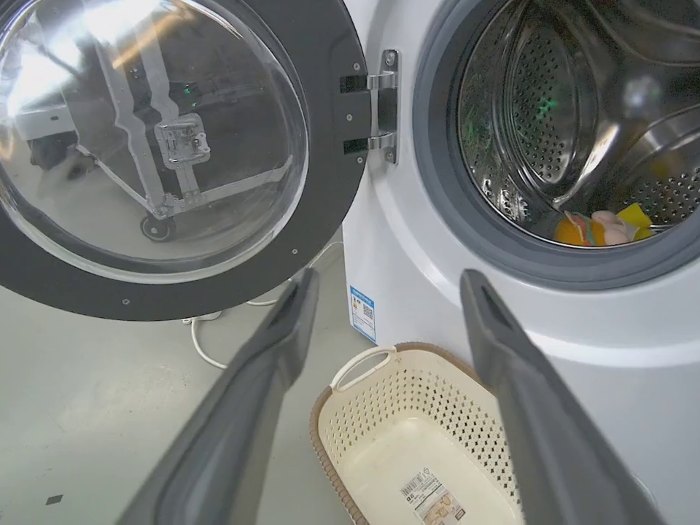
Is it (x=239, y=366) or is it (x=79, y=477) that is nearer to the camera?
(x=239, y=366)

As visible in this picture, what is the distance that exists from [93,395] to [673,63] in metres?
1.15

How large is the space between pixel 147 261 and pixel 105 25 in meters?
0.21

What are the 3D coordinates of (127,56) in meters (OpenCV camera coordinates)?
(-0.183, -0.170, 0.302)

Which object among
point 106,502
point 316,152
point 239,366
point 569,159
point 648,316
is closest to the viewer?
point 239,366

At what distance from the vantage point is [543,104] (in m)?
0.65

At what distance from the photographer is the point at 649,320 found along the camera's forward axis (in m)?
0.32

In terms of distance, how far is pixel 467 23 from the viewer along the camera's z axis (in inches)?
13.98

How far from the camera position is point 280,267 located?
49.8 cm

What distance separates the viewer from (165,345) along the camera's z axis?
0.81m

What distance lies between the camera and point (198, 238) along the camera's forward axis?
1.253 ft

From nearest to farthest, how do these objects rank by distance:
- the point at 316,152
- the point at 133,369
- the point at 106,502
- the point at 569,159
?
the point at 316,152, the point at 106,502, the point at 569,159, the point at 133,369

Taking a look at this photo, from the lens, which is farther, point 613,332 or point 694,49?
point 694,49

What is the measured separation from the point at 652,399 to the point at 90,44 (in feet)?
1.97

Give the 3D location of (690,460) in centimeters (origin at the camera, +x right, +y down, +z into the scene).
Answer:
(34.1, 20.0, 31.7)

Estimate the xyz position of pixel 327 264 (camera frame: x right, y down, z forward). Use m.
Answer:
(-0.065, 0.005, 1.029)

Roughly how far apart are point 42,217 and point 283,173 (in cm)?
22.1

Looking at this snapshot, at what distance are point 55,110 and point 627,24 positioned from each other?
74.1 cm

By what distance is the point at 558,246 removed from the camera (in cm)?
40.6

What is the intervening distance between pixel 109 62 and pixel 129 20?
37 mm

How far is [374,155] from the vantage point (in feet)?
1.68

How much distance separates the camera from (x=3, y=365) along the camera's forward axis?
788 mm

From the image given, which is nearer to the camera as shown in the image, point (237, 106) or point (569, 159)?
point (237, 106)
